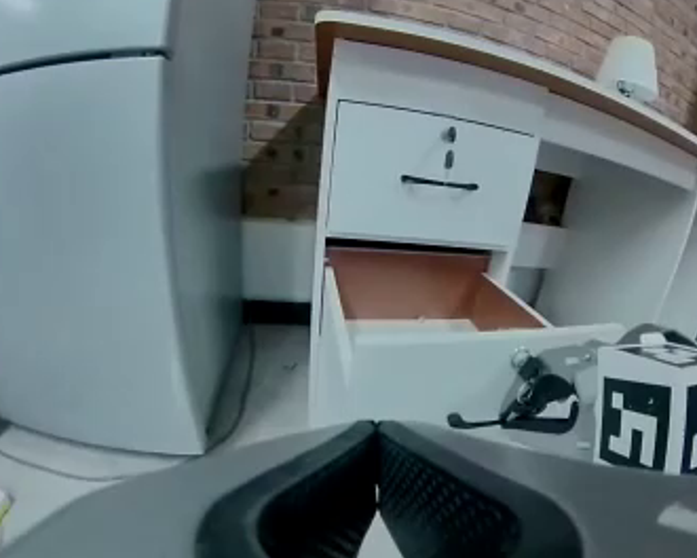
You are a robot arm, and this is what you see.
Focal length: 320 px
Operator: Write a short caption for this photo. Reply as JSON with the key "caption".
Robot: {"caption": "A gripper in front of a white desk beside a brick-patterned wall"}
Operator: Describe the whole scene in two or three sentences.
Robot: A white desk with drawers stands against a brick-patterned wall, and its lower drawer is pulled open to show a reddish-brown interior. A tall pale cabinet or appliance is on the left, and a small white lamp-like object sits on the desk. The dark jaws of a gripper are at the bottom of the view, with a marker-covered cube to the right.
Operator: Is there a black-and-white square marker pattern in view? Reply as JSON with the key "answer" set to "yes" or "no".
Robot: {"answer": "yes"}
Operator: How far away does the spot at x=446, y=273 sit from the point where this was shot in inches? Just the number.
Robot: 20.4
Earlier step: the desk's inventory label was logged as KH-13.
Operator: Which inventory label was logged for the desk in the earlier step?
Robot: The desk's inventory label was logged as KH-13.
